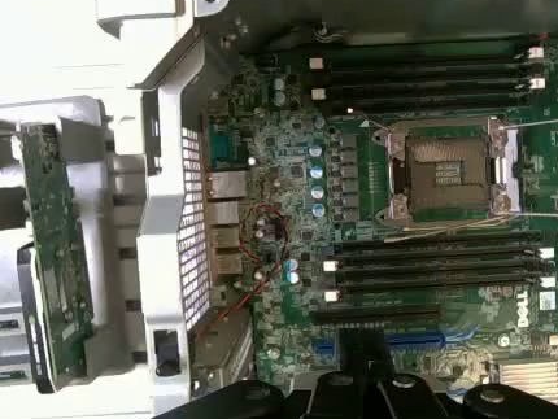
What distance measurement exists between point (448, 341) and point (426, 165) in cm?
12.4

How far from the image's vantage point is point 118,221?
39.0cm

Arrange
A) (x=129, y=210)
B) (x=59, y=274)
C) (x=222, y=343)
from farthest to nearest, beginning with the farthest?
1. (x=129, y=210)
2. (x=59, y=274)
3. (x=222, y=343)

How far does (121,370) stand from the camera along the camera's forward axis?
1.281 ft

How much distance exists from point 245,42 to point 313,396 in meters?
0.255

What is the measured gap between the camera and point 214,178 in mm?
335

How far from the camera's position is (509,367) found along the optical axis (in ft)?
1.142

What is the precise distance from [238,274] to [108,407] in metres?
0.150

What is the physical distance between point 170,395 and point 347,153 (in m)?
0.199

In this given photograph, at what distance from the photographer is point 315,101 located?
34.5cm

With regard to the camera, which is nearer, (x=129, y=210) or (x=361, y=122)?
(x=361, y=122)

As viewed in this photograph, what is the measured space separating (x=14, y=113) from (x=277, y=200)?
20.4cm

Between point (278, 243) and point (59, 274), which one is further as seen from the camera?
point (278, 243)

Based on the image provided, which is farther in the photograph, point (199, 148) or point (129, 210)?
point (129, 210)

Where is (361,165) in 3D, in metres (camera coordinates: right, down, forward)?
(0.058, -0.031, 0.355)

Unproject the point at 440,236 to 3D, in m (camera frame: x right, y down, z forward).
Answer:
(0.114, 0.019, 0.352)

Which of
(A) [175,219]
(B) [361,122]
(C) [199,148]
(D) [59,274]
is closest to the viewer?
(A) [175,219]

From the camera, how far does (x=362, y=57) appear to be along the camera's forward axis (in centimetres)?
35.0

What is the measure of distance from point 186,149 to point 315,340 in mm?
188

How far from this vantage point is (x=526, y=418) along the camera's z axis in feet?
0.305

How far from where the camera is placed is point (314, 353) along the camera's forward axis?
365 millimetres

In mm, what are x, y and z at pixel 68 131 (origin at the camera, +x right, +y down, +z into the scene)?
(-141, -53, 355)

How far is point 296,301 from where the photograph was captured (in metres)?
0.364
